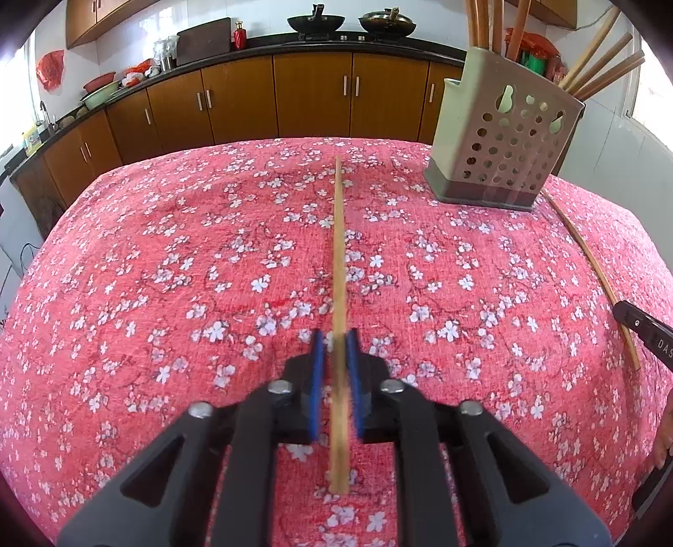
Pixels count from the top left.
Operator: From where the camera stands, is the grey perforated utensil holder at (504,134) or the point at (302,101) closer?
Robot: The grey perforated utensil holder at (504,134).
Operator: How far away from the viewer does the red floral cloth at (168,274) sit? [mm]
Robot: 150 mm.
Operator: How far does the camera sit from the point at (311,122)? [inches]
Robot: 45.4 in.
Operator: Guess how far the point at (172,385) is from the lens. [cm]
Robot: 10.5 cm.
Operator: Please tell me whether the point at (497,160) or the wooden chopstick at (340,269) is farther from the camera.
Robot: The point at (497,160).
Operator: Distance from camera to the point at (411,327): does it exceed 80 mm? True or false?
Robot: True.
